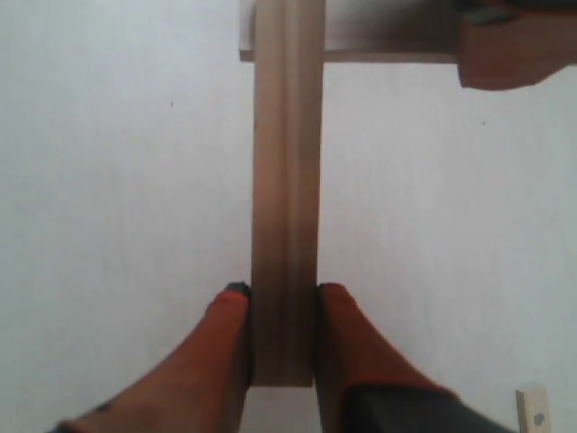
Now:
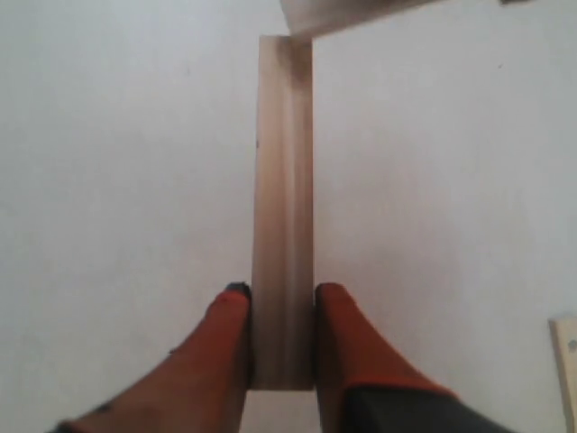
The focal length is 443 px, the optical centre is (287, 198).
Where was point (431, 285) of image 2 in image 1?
[406, 347]
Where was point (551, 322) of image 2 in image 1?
[518, 392]
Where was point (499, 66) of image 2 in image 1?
[481, 129]
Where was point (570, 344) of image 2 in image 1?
[536, 416]
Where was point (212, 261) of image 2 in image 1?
[179, 312]
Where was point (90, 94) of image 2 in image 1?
[63, 124]
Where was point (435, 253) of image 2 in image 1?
[412, 313]
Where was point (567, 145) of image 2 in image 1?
[542, 212]
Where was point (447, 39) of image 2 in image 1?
[433, 99]
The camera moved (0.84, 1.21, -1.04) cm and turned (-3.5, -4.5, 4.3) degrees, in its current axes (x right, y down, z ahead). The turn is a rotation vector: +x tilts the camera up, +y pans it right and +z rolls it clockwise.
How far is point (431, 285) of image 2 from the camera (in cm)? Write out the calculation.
In image 1: (406, 347)
Lens distortion: small
Corrected for the turn = (406, 347) rotated by (3.5, 4.5, -4.3) degrees = (452, 310)
Disparity in y = 310 - 285 = 25 px
Pixels from centre = 310 - 198 = 112 px
Depth = (focal length * move down - pixels from centre * move ahead) / disparity = (443 * 1.21 - 112 * (-1.04)) / 25 = (536.03 - (-116.48)) / 25 = 652.51 / 25 = 26.1 cm
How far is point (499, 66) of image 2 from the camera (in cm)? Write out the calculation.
In image 1: (481, 129)
Lens distortion: small
Corrected for the turn = (481, 129) rotated by (3.5, 4.5, -4.3) degrees = (520, 81)
Disparity in x = 520 - 499 = 21 px
Pixels from centre = 520 - 287 = 233 px
Depth = (focal length * move right - pixels from centre * move ahead) / disparity = (443 * 0.84 - 233 * (-1.04)) / 21 = (372.12 - (-242.32)) / 21 = 614.44 / 21 = 29.3 cm
